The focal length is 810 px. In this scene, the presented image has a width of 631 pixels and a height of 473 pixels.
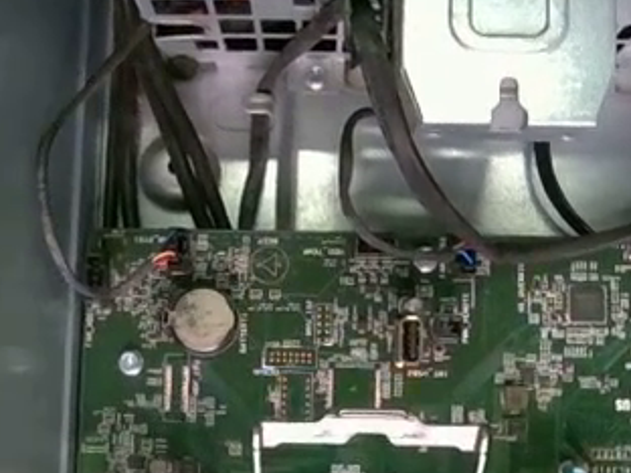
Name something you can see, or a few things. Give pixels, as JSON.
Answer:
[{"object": "cpu cover", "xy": [367, 431]}]

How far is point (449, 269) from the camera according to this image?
260mm

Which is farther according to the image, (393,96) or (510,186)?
(510,186)

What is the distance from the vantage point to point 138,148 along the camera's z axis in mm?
283

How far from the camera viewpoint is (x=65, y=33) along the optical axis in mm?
250

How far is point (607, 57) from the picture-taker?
0.187 meters

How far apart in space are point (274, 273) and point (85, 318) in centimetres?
6.3

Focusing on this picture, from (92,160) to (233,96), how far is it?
5.5cm

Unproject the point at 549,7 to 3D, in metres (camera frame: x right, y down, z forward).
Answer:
(0.052, -0.051, 0.188)

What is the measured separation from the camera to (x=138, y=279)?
0.801 feet

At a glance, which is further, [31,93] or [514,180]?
[514,180]

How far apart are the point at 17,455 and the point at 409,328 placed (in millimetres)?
119

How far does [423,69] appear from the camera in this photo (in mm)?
186

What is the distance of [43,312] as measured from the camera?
22.9 centimetres

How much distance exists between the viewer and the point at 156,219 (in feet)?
0.922

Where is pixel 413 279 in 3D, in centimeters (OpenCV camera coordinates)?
(3.1, 1.4, 26.0)

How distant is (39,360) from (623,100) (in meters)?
0.211

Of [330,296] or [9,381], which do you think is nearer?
[9,381]
